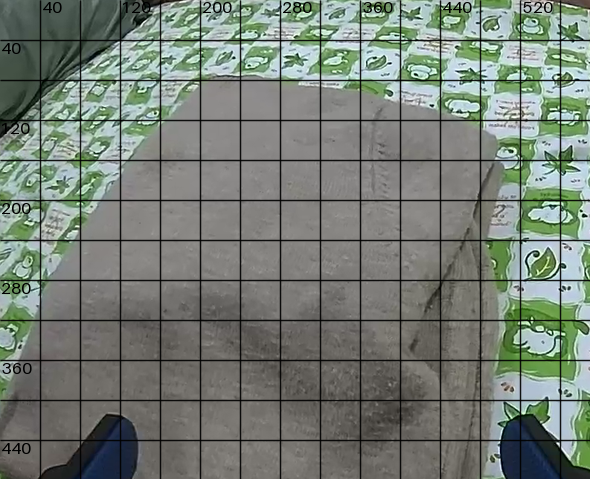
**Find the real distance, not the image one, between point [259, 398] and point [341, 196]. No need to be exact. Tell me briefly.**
Straight line: 4 inches.

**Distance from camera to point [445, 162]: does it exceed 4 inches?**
yep

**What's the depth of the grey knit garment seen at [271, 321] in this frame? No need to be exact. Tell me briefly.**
Roughly 7 inches from the viewpoint.

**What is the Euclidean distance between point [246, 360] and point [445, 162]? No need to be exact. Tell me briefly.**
Approximately 6 inches.

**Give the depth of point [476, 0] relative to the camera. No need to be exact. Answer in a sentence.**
It's 16 inches away.

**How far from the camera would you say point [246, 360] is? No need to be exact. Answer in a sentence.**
The depth is 7 inches.

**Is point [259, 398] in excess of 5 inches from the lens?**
yep

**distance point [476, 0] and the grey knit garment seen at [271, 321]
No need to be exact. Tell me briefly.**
Best guess: 16 inches.

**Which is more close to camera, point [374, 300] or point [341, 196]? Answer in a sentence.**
Point [374, 300] is nearer the lens.

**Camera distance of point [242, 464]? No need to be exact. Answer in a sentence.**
It's roughly 6 inches from the lens.

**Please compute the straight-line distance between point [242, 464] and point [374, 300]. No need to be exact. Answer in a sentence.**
It's about 3 inches.

